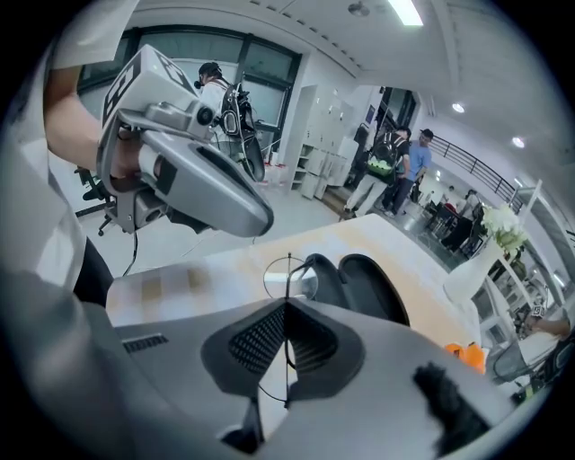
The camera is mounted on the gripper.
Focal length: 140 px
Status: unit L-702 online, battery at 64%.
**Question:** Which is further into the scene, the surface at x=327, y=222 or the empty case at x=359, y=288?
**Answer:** The surface at x=327, y=222

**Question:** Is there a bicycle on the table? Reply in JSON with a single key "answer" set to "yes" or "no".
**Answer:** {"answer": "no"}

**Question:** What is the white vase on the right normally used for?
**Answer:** It is normally used for holding flowers.

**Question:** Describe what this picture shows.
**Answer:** A wide-angle view of a bright indoor room shows a hand-held gripper over a table with an open dark case and a vase of white flowers, with several people in the background.

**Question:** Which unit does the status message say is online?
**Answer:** Unit L-702

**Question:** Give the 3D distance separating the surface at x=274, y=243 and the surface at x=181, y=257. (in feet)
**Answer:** 4 feet

